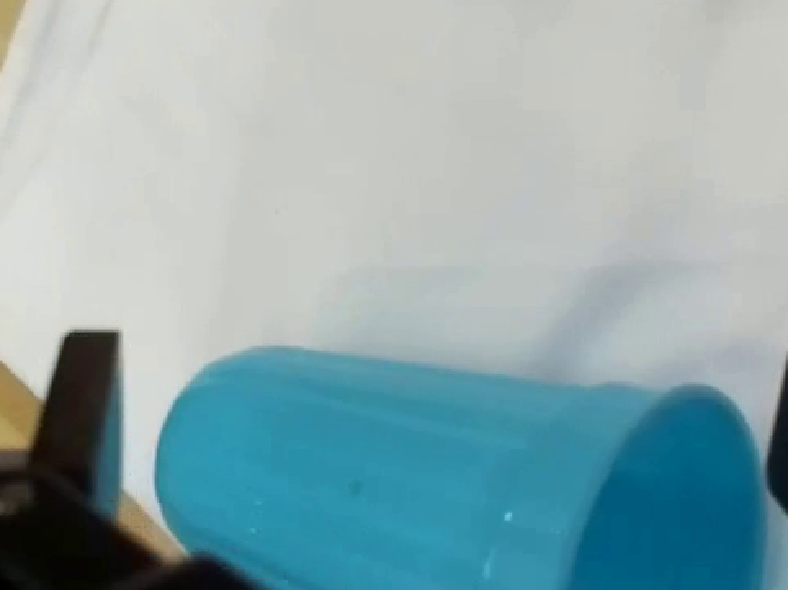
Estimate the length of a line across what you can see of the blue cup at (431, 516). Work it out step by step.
True size: about 13.2 cm
Endpoints: (157, 492), (763, 547)
Apparent size = sqrt((763 - 157)^2 + (547 - 492)^2) = 608 px
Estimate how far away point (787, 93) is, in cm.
24.3
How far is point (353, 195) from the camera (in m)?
0.32
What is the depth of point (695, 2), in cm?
25.5
